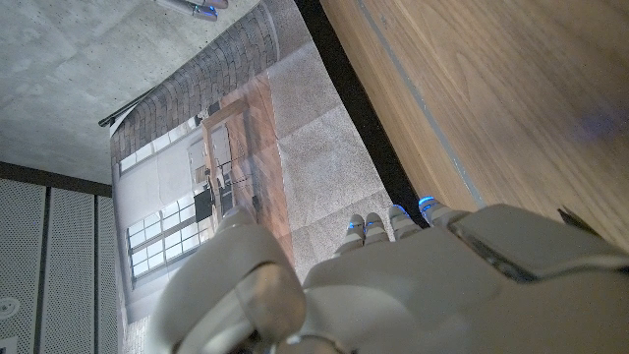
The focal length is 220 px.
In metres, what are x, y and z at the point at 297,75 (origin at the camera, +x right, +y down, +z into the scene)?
(-0.052, -0.293, 0.616)

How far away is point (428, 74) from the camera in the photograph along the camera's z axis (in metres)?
0.236

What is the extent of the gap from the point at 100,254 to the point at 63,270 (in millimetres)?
152

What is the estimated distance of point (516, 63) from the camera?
0.429 ft

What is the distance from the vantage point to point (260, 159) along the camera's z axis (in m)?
0.585

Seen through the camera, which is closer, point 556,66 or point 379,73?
point 556,66

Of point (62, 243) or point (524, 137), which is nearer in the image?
point (524, 137)

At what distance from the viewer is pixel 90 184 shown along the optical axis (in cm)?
127.2

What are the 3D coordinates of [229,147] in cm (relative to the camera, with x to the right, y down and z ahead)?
(-24.8, -10.6, 62.8)

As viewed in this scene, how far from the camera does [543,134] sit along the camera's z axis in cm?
13.2

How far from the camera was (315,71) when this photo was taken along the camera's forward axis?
598mm

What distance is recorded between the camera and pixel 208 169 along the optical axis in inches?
24.92

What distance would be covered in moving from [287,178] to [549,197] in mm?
463

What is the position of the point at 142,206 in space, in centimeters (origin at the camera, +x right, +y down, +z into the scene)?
(-53.6, 5.2, 67.7)

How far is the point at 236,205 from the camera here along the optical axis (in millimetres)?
575

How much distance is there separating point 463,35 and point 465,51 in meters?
0.010

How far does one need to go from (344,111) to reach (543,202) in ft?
1.427

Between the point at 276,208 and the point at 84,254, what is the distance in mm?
1279

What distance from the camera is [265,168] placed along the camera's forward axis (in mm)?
574

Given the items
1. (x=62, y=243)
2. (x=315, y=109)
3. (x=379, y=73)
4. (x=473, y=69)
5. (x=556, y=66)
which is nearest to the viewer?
(x=556, y=66)

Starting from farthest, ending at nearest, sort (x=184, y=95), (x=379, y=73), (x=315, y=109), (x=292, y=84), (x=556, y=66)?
(x=184, y=95), (x=292, y=84), (x=315, y=109), (x=379, y=73), (x=556, y=66)

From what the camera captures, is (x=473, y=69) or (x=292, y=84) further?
(x=292, y=84)

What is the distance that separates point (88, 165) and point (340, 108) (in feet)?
4.715
